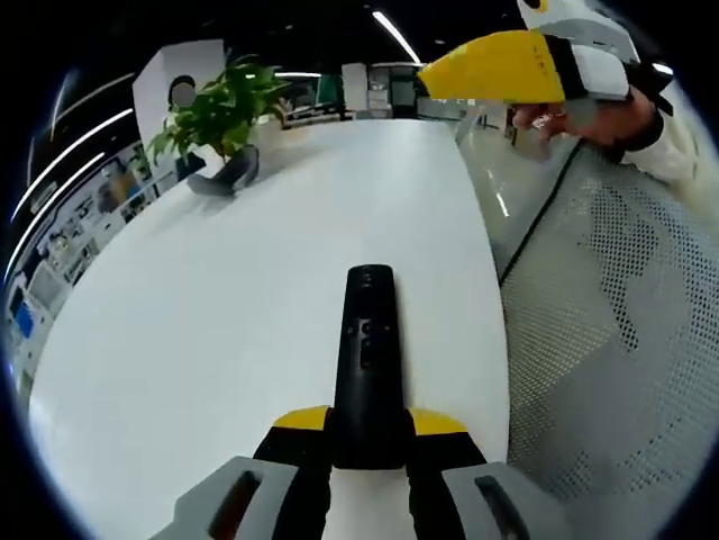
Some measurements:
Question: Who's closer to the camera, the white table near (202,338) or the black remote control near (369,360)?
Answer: the black remote control

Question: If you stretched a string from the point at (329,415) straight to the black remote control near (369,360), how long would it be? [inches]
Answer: 1.5 in

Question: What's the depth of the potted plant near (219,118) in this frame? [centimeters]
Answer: 33.5 cm

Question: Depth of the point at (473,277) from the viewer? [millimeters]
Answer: 203 mm

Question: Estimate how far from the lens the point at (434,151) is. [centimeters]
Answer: 51.8 cm

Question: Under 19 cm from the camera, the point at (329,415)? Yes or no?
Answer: yes

